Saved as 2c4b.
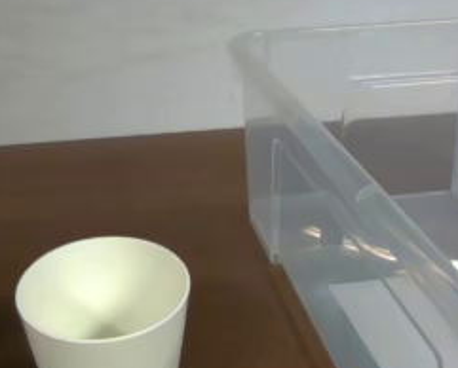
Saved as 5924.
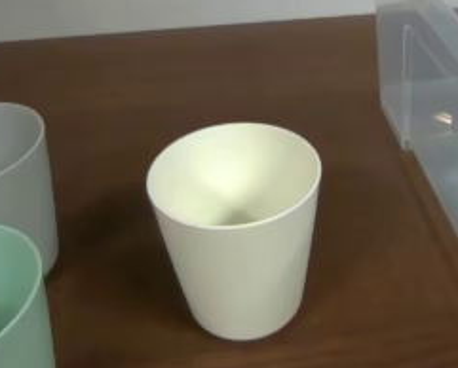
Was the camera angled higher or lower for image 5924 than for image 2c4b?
lower
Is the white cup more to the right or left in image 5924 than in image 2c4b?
right
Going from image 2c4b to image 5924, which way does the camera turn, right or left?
left
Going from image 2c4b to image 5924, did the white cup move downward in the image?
no
